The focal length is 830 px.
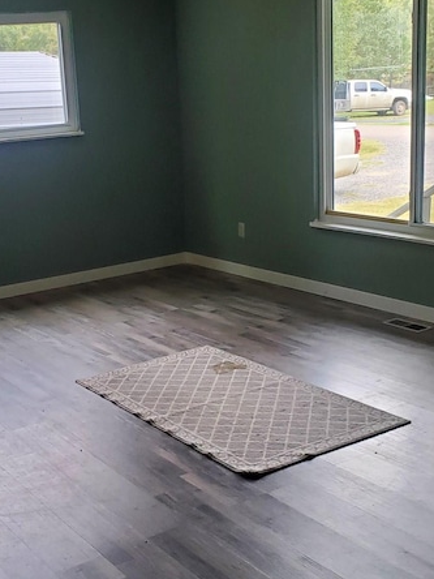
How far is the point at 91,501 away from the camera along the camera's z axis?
3.00 m

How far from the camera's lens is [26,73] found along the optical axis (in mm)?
6049

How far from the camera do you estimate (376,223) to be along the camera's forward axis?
17.7 feet

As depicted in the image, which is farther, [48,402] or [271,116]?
[271,116]

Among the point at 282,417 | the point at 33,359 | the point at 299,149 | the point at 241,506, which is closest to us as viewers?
the point at 241,506

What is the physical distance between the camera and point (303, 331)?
4.96 meters

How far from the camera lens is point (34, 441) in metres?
3.53

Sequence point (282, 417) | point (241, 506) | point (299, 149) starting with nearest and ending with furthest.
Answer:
point (241, 506)
point (282, 417)
point (299, 149)

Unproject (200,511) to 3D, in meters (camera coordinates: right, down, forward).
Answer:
(-0.06, 0.79, 2.91)

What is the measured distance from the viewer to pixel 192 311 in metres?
5.54

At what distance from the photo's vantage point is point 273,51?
5818 mm

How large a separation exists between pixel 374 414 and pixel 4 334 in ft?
8.27

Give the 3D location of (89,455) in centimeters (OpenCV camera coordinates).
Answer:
(-53, 69, 338)

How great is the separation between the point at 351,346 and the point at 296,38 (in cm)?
220

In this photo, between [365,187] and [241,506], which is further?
[365,187]

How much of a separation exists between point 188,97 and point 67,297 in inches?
75.7

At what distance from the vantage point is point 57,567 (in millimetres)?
2570

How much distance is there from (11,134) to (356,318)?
9.19 feet

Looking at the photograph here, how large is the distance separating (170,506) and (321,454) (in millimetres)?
697

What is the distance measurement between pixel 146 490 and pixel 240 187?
3623mm

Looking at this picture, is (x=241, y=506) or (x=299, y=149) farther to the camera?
(x=299, y=149)

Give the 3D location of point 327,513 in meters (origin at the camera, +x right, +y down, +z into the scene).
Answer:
(0.38, 0.77, 2.87)

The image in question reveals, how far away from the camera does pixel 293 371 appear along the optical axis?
4.29m
